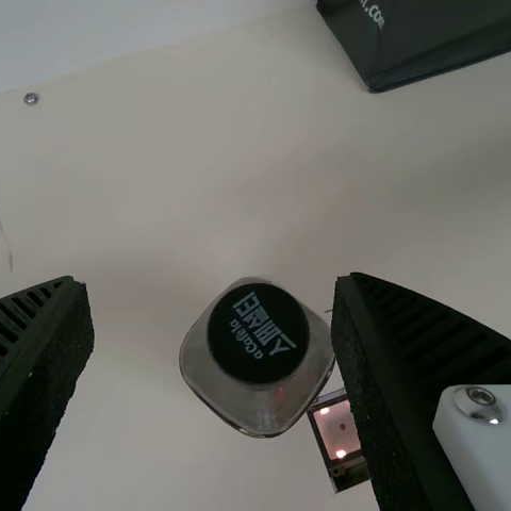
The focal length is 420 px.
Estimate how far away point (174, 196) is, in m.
0.367
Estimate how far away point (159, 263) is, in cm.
34.4
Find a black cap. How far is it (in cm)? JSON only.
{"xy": [259, 335], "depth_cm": 15.1}
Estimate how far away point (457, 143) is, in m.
0.376
